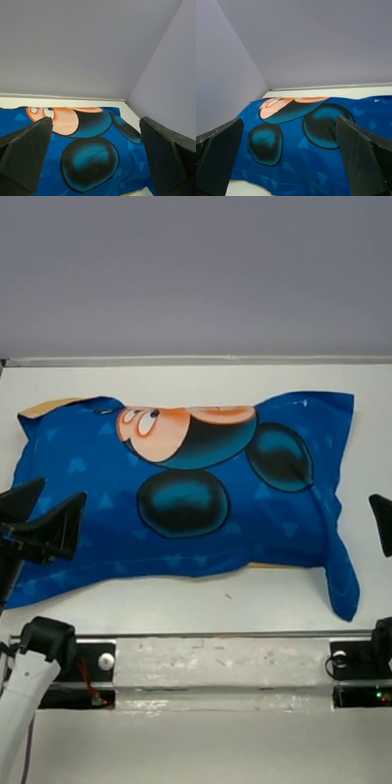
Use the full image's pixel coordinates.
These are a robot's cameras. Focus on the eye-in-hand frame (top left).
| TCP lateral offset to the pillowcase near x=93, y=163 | 2 centimetres to the left |
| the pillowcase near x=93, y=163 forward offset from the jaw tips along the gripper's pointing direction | 5 centimetres |
